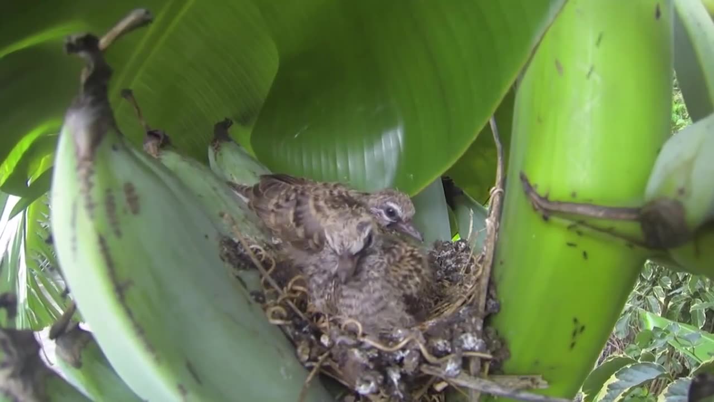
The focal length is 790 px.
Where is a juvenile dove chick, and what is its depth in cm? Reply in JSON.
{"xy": [321, 206], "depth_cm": 53.7}
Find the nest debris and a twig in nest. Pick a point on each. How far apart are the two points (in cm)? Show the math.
Nest debris: at (387, 351), depth ≈ 38.4 cm
Twig in nest: at (490, 240), depth ≈ 39.2 cm
Difference across the image ≈ 7.4 cm
Depth difference = 39.2 - 38.4 = 0.8 cm
Straight-line distance = √(difference across the image² + depth difference²) = √(7.4² + 0.8²) = 7.4 cm
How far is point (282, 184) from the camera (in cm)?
49.8
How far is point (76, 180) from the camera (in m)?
0.28
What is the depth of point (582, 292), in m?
0.35
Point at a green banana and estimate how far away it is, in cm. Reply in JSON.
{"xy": [202, 182], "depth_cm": 41.3}
